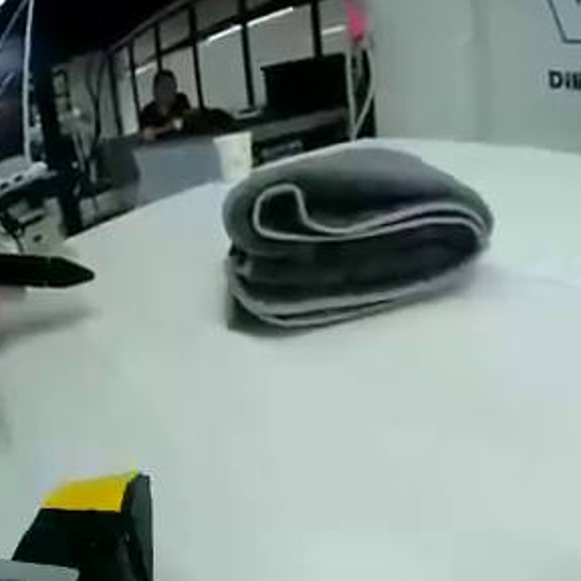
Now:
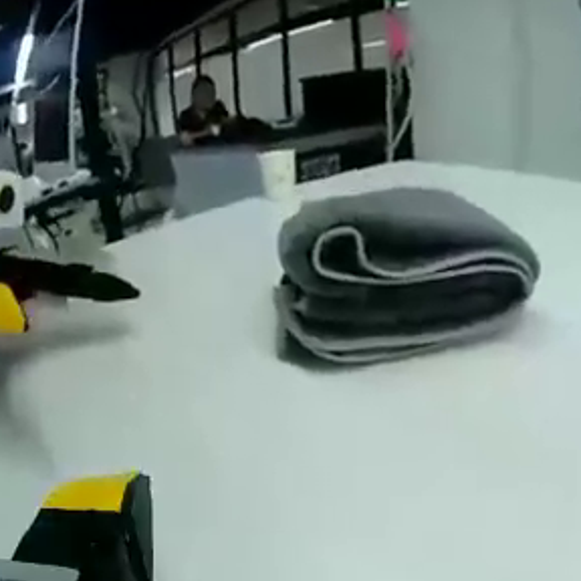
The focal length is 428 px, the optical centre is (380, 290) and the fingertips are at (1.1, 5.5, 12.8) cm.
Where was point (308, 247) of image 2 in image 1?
[248, 208]
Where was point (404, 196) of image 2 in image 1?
[350, 155]
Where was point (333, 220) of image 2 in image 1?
[273, 180]
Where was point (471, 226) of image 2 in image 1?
[416, 178]
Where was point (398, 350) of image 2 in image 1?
[348, 309]
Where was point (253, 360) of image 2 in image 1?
[207, 332]
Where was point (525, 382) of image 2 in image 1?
[482, 335]
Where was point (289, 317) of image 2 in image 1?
[235, 284]
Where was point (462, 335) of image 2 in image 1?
[416, 292]
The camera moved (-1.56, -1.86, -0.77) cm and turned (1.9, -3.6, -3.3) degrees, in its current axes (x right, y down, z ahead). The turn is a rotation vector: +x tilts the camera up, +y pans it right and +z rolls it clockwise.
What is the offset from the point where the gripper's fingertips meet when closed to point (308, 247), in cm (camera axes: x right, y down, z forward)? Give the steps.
Same point in image 1: (248, 208)
Lens distortion: too large to triangulate
Estimated depth ≈ 25.4 cm
Right of the camera = (x - centre x) * depth / focal length = (308 - 380) * 25.4 / 428 = -4.3 cm
Down from the camera = (y - centre y) * depth / focal length = (247 - 290) * 25.4 / 428 = -2.6 cm
Offset = (right, down, depth) - fingertips = (-4.3, -2.6, 25.4) - (1.1, 5.5, 12.8) = (-5.4, -8.1, 12.6) cm
If I closed now, would that point be between the fingertips? no
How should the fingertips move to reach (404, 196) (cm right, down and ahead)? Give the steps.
Same point in image 1: (350, 155)
Lens distortion: too large to triangulate
Estimated depth ≈ 30.9 cm
Right of the camera = (x - centre x) * depth / focal length = (404 - 380) * 30.9 / 428 = 1.7 cm
Down from the camera = (y - centre y) * depth / focal length = (196 - 290) * 30.9 / 428 = -6.8 cm
Offset = (right, down, depth) - fingertips = (1.7, -6.8, 30.9) - (1.1, 5.5, 12.8) = (0.6, -12.3, 18.1) cm
If I closed now, would that point be between the fingertips? no
